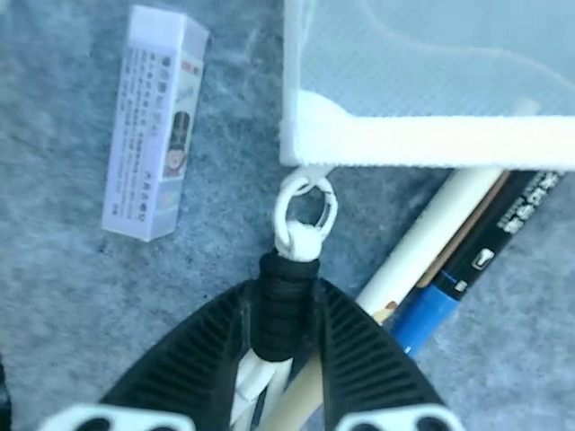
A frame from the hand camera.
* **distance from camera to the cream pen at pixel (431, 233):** 11.3 cm
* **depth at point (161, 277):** 13.2 cm
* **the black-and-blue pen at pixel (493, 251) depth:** 11.4 cm
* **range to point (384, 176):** 11.9 cm
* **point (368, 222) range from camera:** 12.3 cm
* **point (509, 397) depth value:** 13.1 cm
